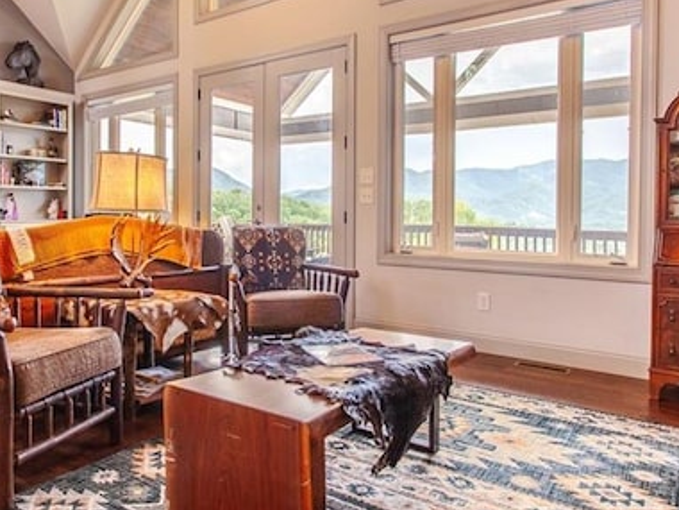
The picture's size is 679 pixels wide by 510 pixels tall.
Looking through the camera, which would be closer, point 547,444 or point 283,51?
point 547,444

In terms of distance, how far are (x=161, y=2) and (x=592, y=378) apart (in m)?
5.17

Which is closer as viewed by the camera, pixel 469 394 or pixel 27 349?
pixel 27 349

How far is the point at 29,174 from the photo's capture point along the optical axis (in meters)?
6.29

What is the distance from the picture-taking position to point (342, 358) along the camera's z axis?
2.07 meters

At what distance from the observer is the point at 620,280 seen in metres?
3.58

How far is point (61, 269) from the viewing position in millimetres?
2926

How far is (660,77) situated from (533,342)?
1720mm

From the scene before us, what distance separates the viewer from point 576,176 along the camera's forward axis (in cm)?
380

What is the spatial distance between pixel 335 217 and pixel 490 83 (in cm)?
149

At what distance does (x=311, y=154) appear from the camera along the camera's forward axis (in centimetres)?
480

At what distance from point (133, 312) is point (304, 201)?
99.2 inches

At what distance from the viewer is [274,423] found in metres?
1.50

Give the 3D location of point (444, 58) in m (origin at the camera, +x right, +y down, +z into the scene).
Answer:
(0.73, -1.40, 4.19)

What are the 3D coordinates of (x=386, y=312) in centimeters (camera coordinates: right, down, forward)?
(34, 42, 444)

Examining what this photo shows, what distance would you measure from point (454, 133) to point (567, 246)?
1086mm

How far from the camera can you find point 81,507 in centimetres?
184

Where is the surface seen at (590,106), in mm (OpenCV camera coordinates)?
(1548, -926, 3738)

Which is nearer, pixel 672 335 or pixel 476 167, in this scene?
pixel 672 335

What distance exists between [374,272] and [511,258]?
101 centimetres

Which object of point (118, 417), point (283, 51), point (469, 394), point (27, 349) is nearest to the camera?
point (27, 349)

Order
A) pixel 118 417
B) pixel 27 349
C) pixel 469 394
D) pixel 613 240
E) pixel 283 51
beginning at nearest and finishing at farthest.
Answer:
pixel 27 349 < pixel 118 417 < pixel 469 394 < pixel 613 240 < pixel 283 51

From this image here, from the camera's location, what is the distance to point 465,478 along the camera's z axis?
2131 millimetres
